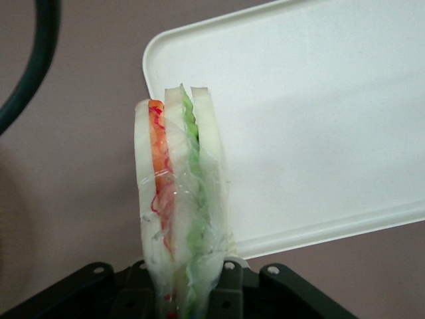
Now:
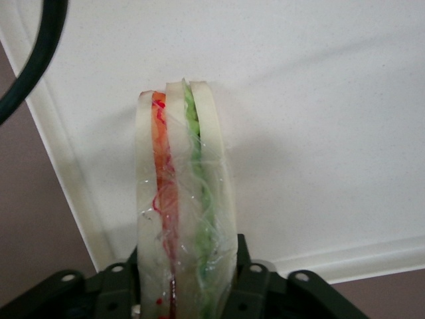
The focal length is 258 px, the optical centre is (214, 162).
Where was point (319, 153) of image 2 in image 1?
[335, 152]
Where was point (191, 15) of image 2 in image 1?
[260, 71]
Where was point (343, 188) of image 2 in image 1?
[350, 174]
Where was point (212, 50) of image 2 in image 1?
[271, 91]
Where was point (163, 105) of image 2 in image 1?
moved
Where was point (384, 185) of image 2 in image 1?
[375, 172]
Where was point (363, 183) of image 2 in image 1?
[362, 171]
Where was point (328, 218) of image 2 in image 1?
[341, 194]
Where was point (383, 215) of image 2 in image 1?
[375, 192]
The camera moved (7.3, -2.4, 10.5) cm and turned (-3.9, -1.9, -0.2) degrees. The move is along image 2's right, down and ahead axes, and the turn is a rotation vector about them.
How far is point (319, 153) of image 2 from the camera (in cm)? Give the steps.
Match in image 1: (335, 152)
Lens distortion: small
Without the rotation = (335, 152) rotated by (3.9, 1.9, 0.2) degrees = (346, 134)
Parallax in x = 346 - 319 = 27 px
Pixels from centre = 346 - 214 = 132 px
Depth = (focal length · move right - pixels from centre · move ahead) / parallax = (258 · 7.3 - 132 · 10.5) / 27 = (1883.4 - 1386) / 27 = 497.4 / 27 = 18.4 cm
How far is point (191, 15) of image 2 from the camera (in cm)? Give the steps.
Match in image 1: (260, 71)
Lens distortion: small
Without the rotation = (260, 71) rotated by (3.9, 1.9, 0.2) degrees = (271, 50)
Parallax in x = 271 - 191 = 80 px
Pixels from centre = 271 - 214 = 57 px
Depth = (focal length · move right - pixels from centre · move ahead) / parallax = (258 · 7.3 - 57 · 10.5) / 80 = (1883.4 - 598.5) / 80 = 1284.9 / 80 = 16.1 cm
